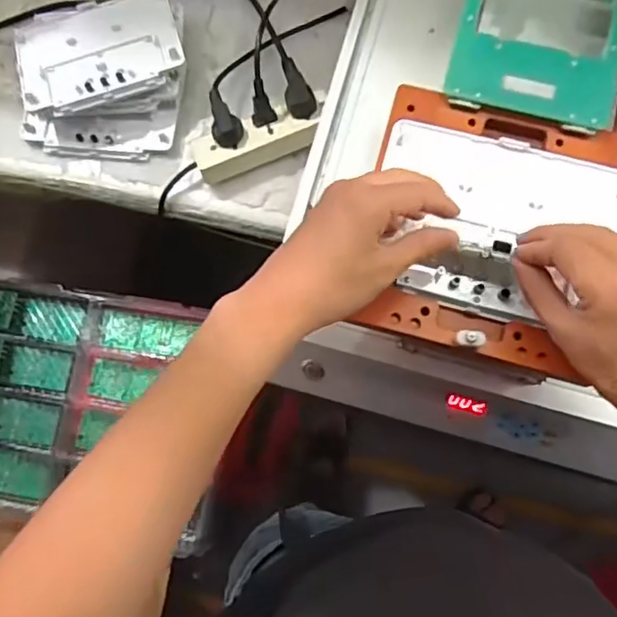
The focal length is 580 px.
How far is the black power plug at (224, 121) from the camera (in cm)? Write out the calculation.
Edges: (216, 88), (221, 147)
Real size ≈ 6.7 cm
Size in the image = √((221 - 216)² + (147 - 88)²) = 59 px
Depth = focal length · real size / size in the image = 580 · 6.7 / 59 = 65.9 cm
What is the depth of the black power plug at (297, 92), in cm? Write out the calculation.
Edges: (288, 57), (306, 119)
Real size ≈ 7.4 cm
Size in the image = √((306 - 288)² + (119 - 57)²) = 65 px
Depth = focal length · real size / size in the image = 580 · 7.4 / 65 = 66.0 cm
